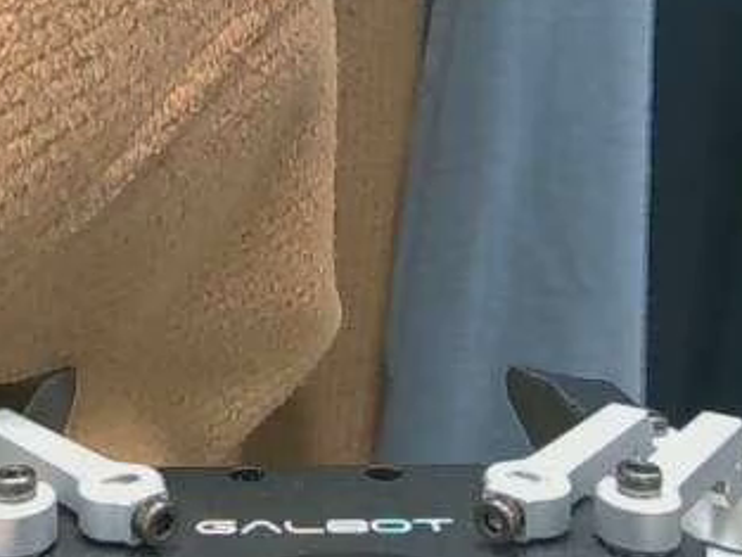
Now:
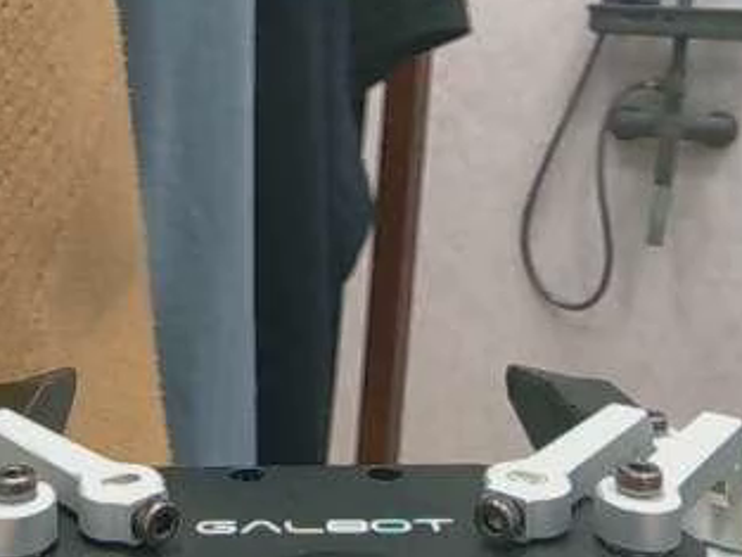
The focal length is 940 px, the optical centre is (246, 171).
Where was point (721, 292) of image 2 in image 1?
out of view
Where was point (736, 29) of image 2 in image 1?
out of view
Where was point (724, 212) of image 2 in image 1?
out of view
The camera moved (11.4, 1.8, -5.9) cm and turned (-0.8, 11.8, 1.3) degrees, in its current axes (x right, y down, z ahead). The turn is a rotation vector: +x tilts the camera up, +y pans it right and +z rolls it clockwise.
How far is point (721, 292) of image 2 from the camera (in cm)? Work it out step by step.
In image 1: out of view, so can't triangulate
Depth ~ 154.3 cm
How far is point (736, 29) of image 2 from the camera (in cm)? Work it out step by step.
In image 1: out of view, so can't triangulate
Depth ~ 140.9 cm
